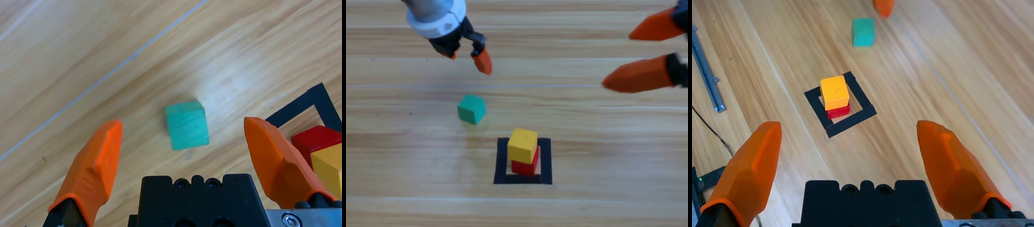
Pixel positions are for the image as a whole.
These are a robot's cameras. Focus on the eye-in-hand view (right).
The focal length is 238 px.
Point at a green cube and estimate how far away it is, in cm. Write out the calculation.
Position in the image: (863, 32)
Opposite edges: (863, 18), (863, 46)
Span in the image = 46 - 18 = 28 px
Actual span ≈ 5.5 cm
Depth = focal length × actual span / span in the image = 238 × 5.5 / 28 = 46.8 cm
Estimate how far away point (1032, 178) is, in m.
0.422
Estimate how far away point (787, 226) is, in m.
0.381
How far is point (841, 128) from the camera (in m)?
0.437
